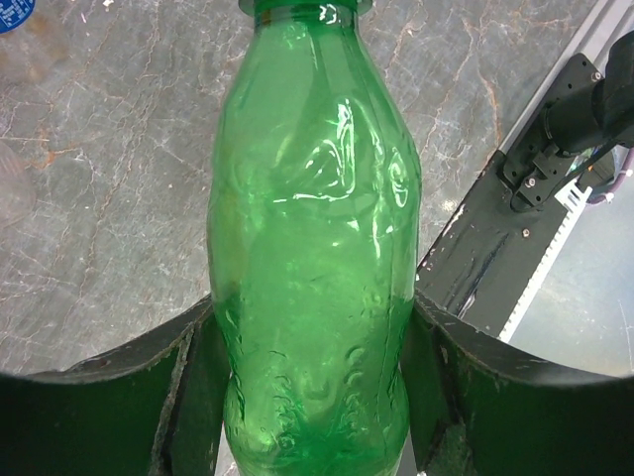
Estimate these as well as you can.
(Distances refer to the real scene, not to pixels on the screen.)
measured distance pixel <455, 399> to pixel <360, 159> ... 5.6cm
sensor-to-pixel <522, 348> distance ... 40.5cm
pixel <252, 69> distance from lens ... 8.7cm
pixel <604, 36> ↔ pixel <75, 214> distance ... 62.0cm
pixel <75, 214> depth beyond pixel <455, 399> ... 21.0cm
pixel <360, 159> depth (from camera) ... 8.7cm
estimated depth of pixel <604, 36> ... 48.2cm
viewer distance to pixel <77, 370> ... 7.0cm
